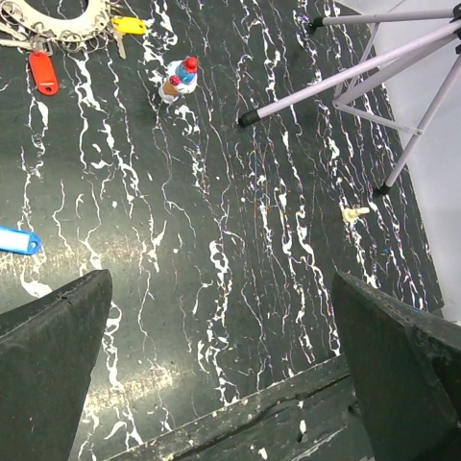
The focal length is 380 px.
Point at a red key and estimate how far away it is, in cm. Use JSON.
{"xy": [41, 66], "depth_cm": 40.6}
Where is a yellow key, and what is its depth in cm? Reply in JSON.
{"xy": [124, 24], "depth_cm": 48.1}
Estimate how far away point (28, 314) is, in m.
0.095
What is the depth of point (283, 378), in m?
0.512
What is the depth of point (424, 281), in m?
0.783
